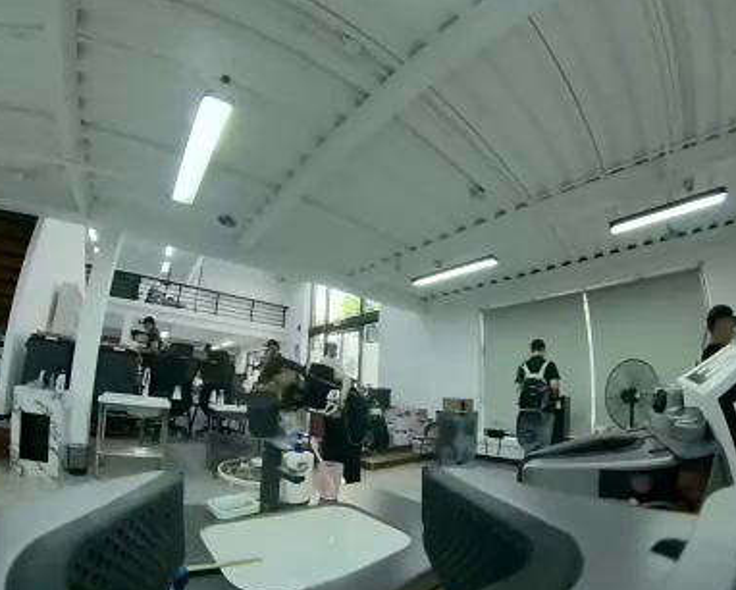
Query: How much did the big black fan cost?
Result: The photo can't tell me that.
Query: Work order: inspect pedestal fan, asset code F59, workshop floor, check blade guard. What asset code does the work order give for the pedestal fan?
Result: Asset code F59
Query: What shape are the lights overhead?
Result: They are long, narrow bars.
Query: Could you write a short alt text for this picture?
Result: A wide view of a bright, high-ceilinged workspace with several people and equipment beyond a table holding a white tray.
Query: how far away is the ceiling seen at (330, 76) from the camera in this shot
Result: The ceiling seen at (330, 76) sits about 170 centimeters away.
